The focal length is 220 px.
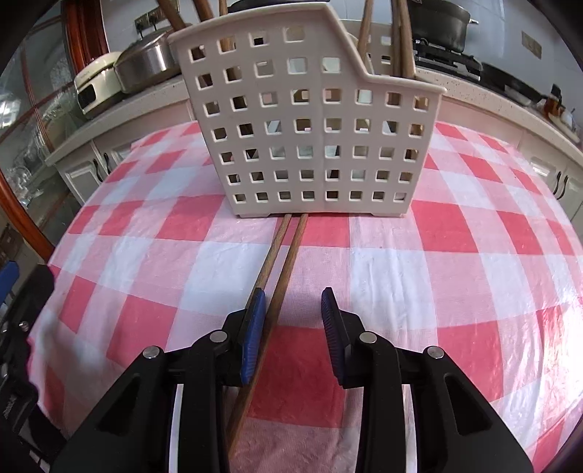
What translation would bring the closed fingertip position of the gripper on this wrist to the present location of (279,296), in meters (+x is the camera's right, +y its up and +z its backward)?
(-0.009, 0.002, -0.007)

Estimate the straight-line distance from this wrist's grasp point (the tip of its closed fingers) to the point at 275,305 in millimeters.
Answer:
12

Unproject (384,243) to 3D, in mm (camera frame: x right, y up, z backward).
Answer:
(67, -2, -154)

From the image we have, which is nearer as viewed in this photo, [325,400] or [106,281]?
[325,400]

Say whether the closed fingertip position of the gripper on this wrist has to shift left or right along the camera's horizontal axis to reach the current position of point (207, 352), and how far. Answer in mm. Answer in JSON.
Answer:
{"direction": "left", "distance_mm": 31}

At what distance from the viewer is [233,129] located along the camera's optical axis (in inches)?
4.69

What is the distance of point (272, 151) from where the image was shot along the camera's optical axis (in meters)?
0.132

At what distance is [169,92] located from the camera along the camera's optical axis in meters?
0.313

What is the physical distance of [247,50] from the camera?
0.262 ft

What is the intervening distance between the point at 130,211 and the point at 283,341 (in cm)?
22.9

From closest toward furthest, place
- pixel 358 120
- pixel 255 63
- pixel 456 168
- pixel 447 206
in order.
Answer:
pixel 255 63, pixel 358 120, pixel 447 206, pixel 456 168

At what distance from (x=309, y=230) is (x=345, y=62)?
0.387ft

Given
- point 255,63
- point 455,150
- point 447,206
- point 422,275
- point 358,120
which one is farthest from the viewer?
point 455,150

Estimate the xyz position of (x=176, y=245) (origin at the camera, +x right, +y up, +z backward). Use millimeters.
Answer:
(-99, -4, -173)

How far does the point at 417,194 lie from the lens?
0.605ft

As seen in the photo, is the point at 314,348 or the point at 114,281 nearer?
the point at 314,348

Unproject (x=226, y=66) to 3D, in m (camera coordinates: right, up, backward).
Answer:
(-0.034, 0.091, -0.087)

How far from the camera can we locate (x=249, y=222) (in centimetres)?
18.0

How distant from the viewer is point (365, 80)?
0.287 ft

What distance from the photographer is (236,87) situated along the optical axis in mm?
97

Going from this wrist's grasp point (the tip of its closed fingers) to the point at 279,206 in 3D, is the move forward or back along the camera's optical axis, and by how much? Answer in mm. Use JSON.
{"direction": "forward", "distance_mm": 40}

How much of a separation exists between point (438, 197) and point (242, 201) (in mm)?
179

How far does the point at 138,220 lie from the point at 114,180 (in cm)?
17.7

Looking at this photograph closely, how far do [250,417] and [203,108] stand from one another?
17.5 centimetres

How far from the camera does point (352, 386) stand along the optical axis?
67 millimetres

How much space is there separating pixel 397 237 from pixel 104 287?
0.256m

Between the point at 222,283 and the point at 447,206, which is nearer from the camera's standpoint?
the point at 222,283
